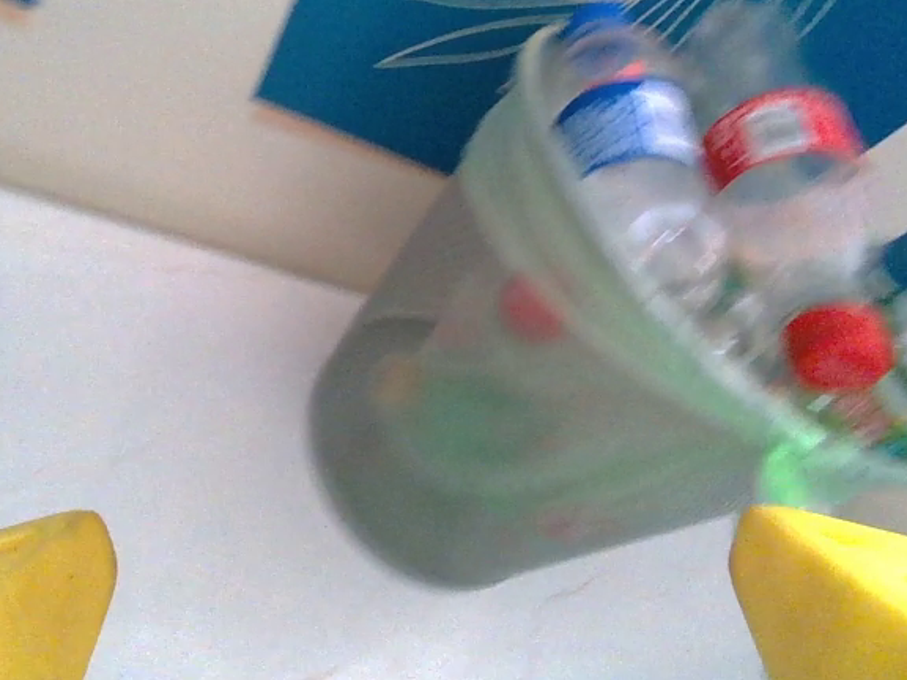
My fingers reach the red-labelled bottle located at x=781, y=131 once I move 0.148 m to the right, 0.030 m up and 0.188 m forward.
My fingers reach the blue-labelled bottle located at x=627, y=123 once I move 0.081 m to the right, 0.034 m up and 0.176 m forward.
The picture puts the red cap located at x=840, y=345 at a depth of 0.204 m.
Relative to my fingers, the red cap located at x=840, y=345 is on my right.
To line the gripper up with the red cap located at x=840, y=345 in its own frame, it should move 0.141 m to the right and 0.027 m down.
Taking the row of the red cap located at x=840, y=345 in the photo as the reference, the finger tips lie below it.
